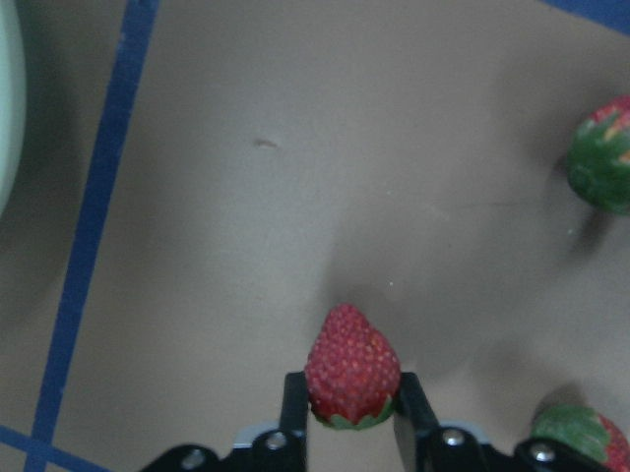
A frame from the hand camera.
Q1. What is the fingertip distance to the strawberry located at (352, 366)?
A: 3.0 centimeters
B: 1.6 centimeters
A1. A: 3.0 centimeters

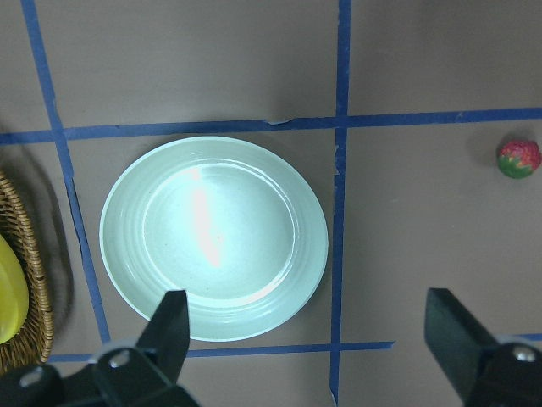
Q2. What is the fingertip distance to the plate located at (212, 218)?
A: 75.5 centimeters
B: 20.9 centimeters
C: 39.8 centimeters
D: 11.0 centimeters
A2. B: 20.9 centimeters

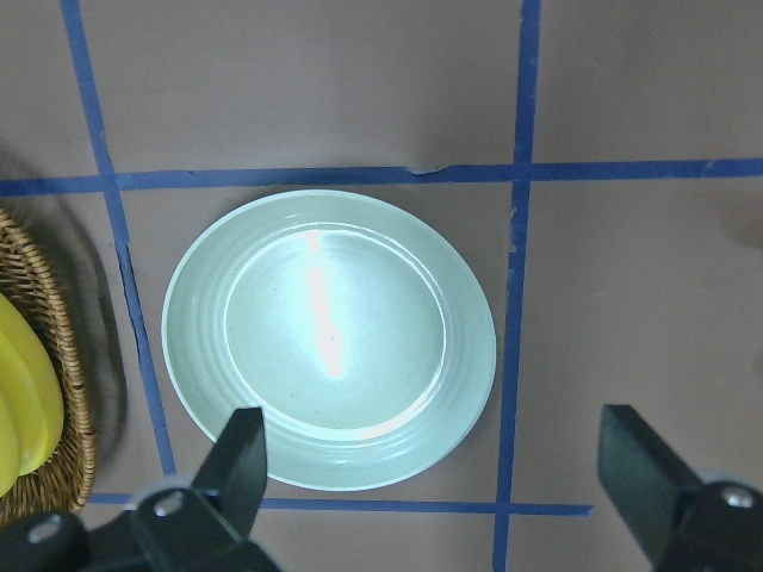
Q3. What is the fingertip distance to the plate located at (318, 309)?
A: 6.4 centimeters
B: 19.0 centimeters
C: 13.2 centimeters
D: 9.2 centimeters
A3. B: 19.0 centimeters

